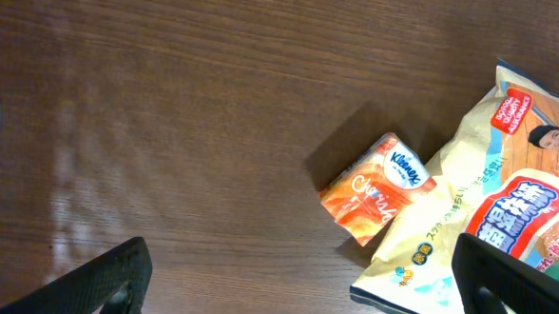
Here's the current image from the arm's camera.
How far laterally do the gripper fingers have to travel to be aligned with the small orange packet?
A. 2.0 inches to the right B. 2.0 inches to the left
A. 2.0 inches to the right
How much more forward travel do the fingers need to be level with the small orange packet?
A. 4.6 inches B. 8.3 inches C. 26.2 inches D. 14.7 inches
A. 4.6 inches
